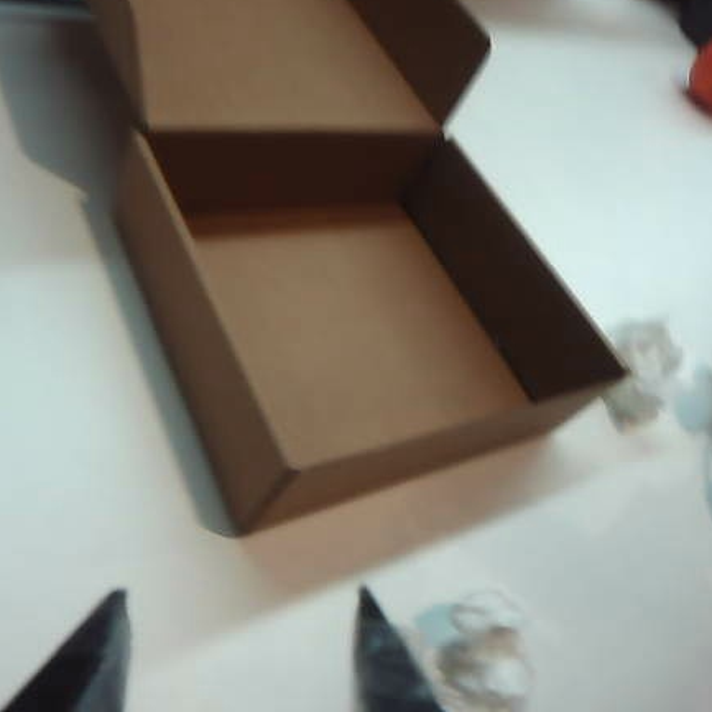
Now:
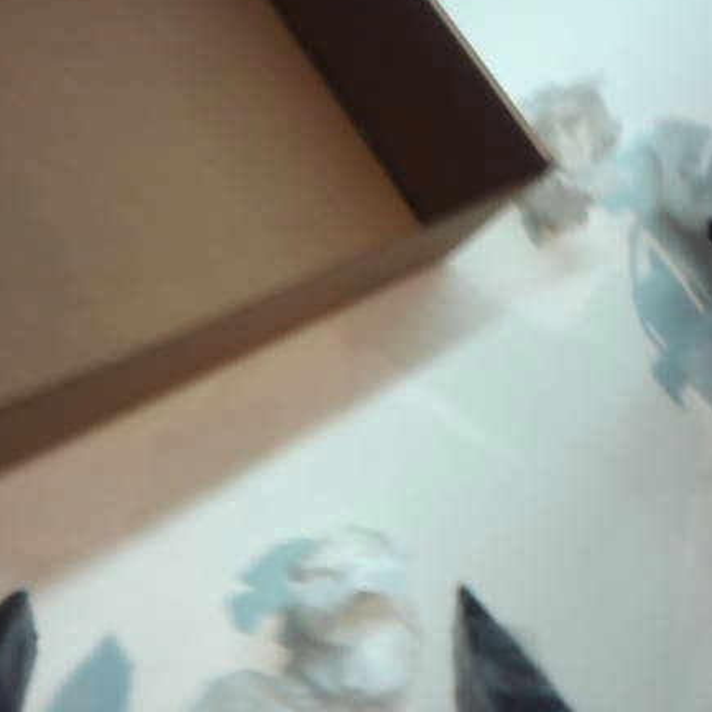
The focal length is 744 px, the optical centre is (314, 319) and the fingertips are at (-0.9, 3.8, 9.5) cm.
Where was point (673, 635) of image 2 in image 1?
out of view
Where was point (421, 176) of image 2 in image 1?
[533, 372]
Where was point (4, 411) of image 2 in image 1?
[320, 468]
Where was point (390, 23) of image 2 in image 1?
[513, 270]
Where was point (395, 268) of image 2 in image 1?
[516, 431]
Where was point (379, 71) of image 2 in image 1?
[505, 300]
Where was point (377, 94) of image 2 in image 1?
[503, 314]
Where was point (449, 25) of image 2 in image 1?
[552, 272]
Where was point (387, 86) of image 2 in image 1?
[510, 310]
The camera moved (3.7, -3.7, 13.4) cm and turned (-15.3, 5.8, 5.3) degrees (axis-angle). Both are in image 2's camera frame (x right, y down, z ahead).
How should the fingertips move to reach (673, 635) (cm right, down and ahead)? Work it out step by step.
Match in image 1: out of view, so can't triangulate
Estimated depth ≈ 26.7 cm
Right of the camera = (x − centre x) × depth ÷ focal length = (673 − 314) × 26.7 ÷ 744 = 12.9 cm
Down from the camera = (y − centre y) × depth ÷ focal length = (635 − 319) × 26.7 ÷ 744 = 11.3 cm
Offset = (right, down, depth) − fingertips = (12.9, 11.3, 26.7) − (-0.9, 3.8, 9.5) = (13.8, 7.5, 17.2) cm
Would the fingertips close on that exact spot? no
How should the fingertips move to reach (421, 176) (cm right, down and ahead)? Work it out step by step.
Match in image 1: (533, 372)
Lens distortion: small
Corrected for the turn = (533, 372) rotated by (15.3, -5.8, -5.3) degrees = (451, 155)
Parallax in x = 451 − 421 = 30 px
Pixels from centre = 451 − 314 = 137 px
Depth = (focal length × move right − pixels from centre × move ahead) ÷ parallax = (744 × 3.7 − 137 × 13.4) ÷ 30 = (2752.8 − 1835.8) ÷ 30 = 917 ÷ 30 = 30.6 cm
Right of the camera = (x − centre x) × depth ÷ focal length = (421 − 314) × 30.6 ÷ 744 = 4.4 cm
Down from the camera = (y − centre y) × depth ÷ focal length = (176 − 319) × 30.6 ÷ 744 = -5.9 cm
Offset = (right, down, depth) − fingertips = (4.4, -5.9, 30.6) − (-0.9, 3.8, 9.5) = (5.3, -9.7, 21.1) cm
Would the fingertips close on that exact spot? no
